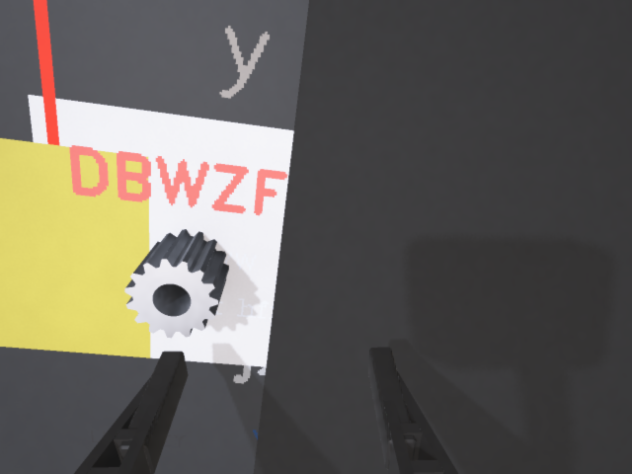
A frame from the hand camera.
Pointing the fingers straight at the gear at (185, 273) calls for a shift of 2.4 cm left and 3.0 cm up.
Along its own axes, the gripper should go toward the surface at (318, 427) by 1.3 cm right and 5.3 cm down.
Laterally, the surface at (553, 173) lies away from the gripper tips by 8.7 cm right.
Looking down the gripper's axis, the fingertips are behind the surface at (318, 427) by 2.0 cm.
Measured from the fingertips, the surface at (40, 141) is 9.3 cm away.
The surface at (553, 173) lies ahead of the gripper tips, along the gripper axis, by 2.9 cm.
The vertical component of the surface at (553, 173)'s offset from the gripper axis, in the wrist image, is 4.9 cm up.
